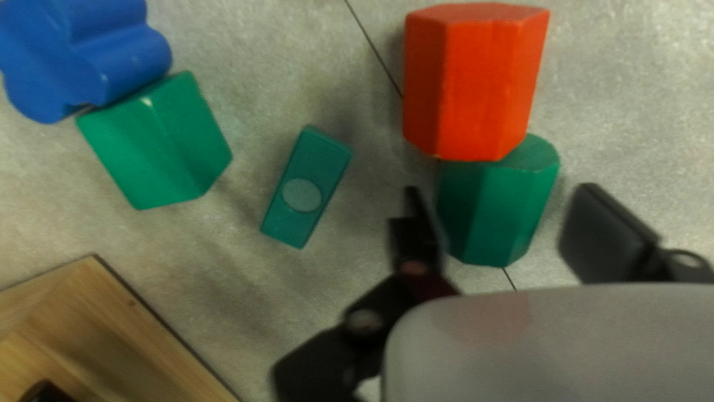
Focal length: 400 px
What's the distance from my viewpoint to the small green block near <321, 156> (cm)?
Around 14.2 cm
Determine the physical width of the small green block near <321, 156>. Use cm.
Around 1.9 cm
